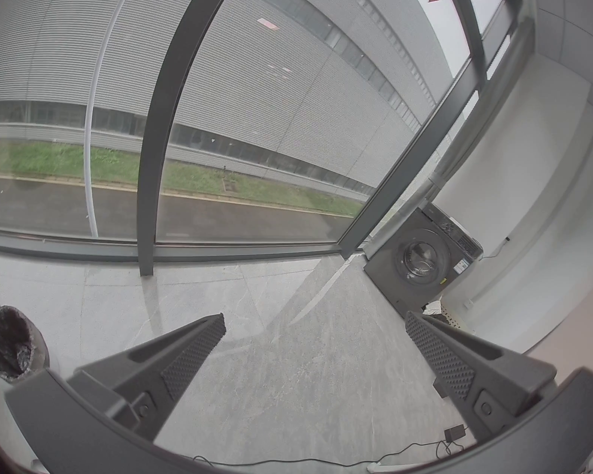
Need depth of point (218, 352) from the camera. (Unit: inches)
28.7 in
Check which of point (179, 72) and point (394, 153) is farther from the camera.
point (394, 153)
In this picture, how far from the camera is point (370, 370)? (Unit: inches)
38.1 in
